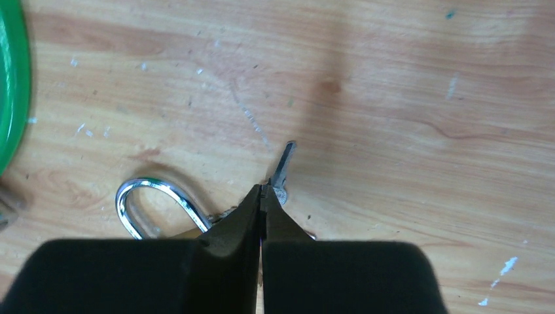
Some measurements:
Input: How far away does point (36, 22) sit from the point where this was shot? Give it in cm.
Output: 13.8 cm
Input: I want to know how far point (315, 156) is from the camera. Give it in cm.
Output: 14.6 cm
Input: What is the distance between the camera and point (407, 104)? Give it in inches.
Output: 5.0 in
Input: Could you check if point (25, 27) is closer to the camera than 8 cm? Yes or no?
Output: no
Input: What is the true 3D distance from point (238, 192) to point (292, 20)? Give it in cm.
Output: 9.6 cm
